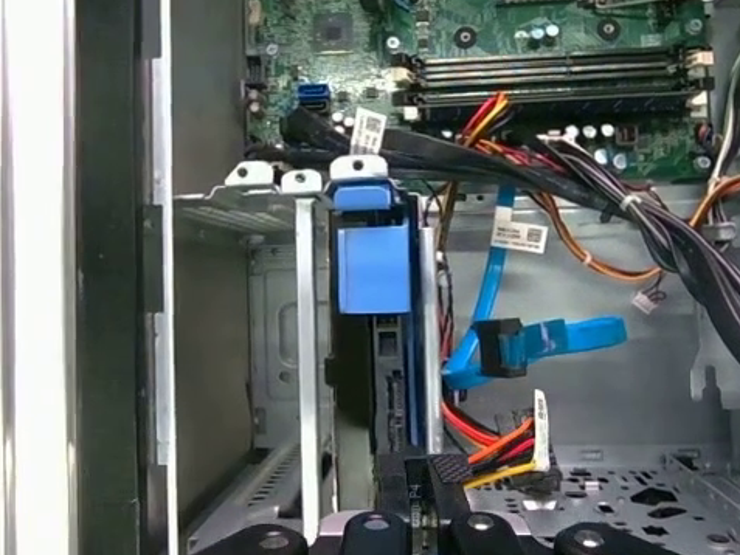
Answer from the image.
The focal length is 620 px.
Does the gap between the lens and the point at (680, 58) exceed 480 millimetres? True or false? false
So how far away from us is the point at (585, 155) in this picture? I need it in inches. approximately 10.6 inches
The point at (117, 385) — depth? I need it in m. approximately 0.176 metres
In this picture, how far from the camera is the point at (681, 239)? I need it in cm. approximately 24.5 centimetres
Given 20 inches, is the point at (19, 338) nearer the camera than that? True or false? true
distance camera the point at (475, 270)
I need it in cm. approximately 33.7 centimetres
